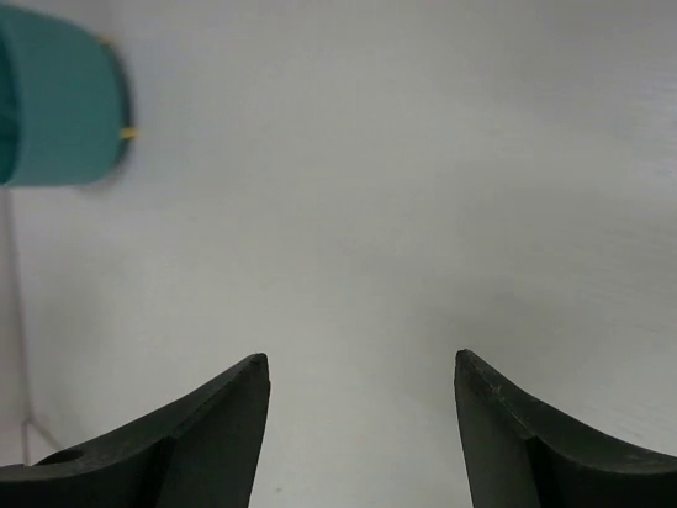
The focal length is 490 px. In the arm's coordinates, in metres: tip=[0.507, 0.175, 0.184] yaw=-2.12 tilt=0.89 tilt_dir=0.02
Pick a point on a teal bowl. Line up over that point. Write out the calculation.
Teal bowl: pixel (53, 91)
Going straight down, the gripper lands at: (520, 296)
Offset right in the picture ≈ -0.349 m
Offset up in the picture ≈ 0.147 m
Picture right, in the arm's axes = (cos(yaw), sin(yaw)) = (cos(-2.12), sin(-2.12)) = (-0.522, -0.853)
Picture up, in the arm's axes = (-sin(yaw), cos(yaw)) = (0.853, -0.522)
Move = offset right × picture right + offset up × picture up = -0.349 × (-0.522, -0.853) + 0.147 × (0.853, -0.522) = (0.308, 0.221) m
Goal = tip + move = (0.507, 0.175) + (0.308, 0.221) = (0.815, 0.396) m
Length of the move = √(0.308² + 0.221²) = 0.379 m
Lined up before the move (within 0.02 m)? 0.379 ≥ 0.02, so no
